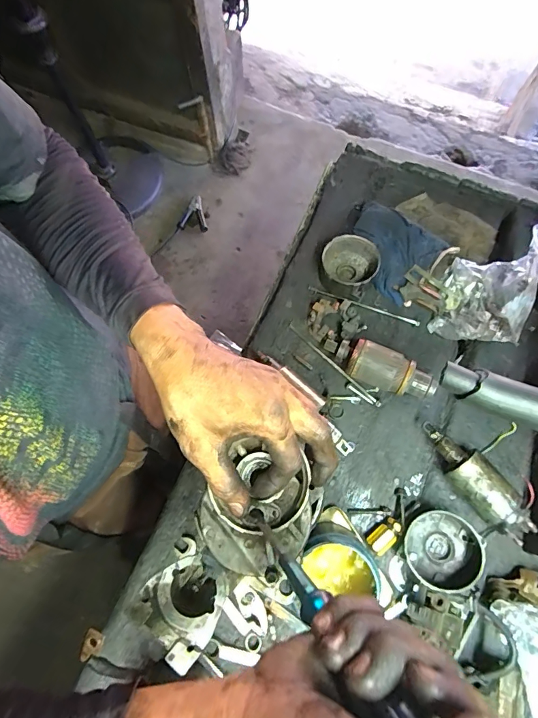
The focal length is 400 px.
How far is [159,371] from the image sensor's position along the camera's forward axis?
0.282 metres

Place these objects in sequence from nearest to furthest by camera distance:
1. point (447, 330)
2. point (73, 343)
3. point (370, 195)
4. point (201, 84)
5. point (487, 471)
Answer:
point (73, 343), point (487, 471), point (447, 330), point (370, 195), point (201, 84)

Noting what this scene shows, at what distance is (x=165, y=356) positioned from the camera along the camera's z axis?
0.923ft

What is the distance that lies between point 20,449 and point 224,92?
5.267 feet

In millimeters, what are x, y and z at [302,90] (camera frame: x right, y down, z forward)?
(179, -1458, 2172)

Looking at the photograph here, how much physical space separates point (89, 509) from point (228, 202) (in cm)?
138.9

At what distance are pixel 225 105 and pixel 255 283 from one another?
26.42 inches

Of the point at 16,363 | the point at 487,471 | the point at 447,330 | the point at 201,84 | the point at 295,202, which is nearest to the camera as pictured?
the point at 16,363

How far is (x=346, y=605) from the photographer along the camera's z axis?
8.39 inches

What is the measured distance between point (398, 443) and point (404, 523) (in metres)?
0.098

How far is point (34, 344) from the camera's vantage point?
28.8 centimetres

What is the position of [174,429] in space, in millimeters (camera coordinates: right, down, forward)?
(-66, 50, 281)

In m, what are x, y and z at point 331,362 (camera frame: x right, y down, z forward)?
(0.087, 0.004, 0.558)

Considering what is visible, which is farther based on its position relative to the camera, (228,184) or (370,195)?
(228,184)

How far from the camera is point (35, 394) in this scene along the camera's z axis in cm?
29.2

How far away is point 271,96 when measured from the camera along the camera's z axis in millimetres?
2202

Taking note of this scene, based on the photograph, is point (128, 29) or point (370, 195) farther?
point (128, 29)

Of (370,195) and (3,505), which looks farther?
(370,195)

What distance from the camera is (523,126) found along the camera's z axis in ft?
7.236

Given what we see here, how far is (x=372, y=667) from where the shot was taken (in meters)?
0.180

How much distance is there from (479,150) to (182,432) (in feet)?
7.783

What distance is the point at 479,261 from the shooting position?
58.0 centimetres

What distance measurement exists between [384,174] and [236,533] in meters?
0.584
